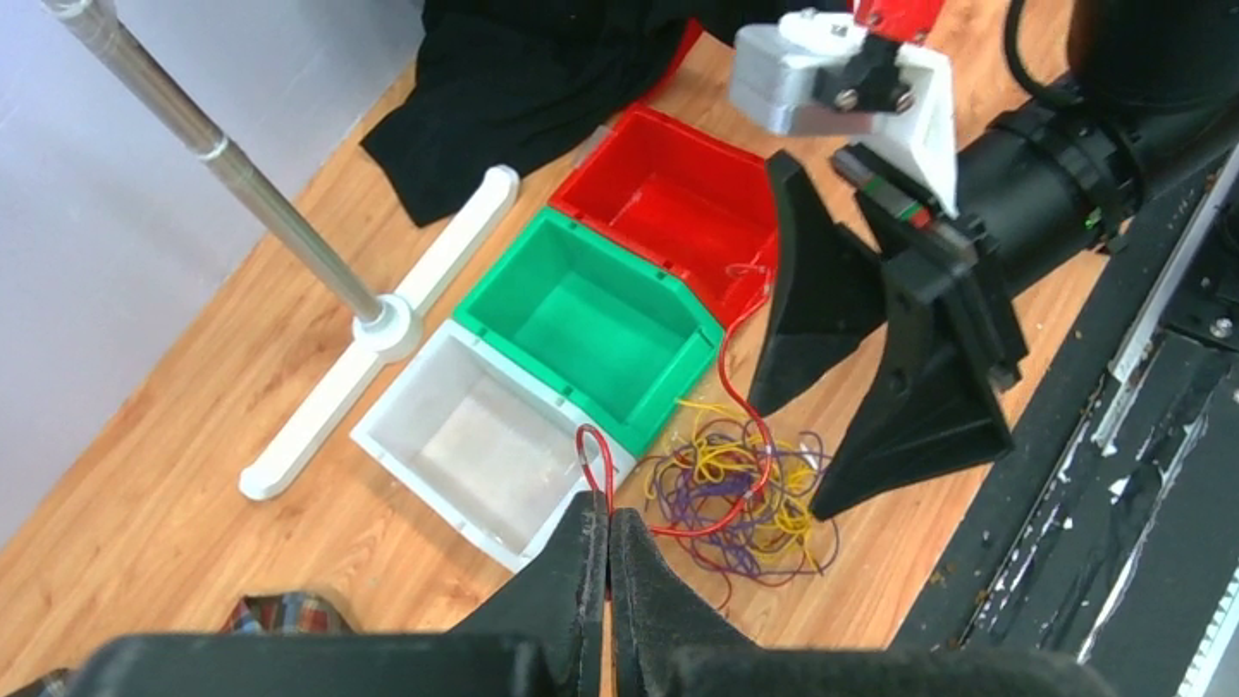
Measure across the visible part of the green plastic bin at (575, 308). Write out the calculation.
Actual size ≈ 18.2 cm
Edges: (505, 253), (686, 391)
Size in the image = √((686 - 505)² + (391 - 253)²) = 228 px
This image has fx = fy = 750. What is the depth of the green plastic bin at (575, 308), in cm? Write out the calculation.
Depth = focal length × actual size / size in the image = 750 × 18.2 / 228 = 59.9 cm
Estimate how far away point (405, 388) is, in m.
0.58
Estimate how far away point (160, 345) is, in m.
0.73
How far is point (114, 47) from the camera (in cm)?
37.4
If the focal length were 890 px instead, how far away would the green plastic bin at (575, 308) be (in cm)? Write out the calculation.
Depth = focal length × actual size / size in the image = 890 × 18.2 / 228 = 71.0 cm
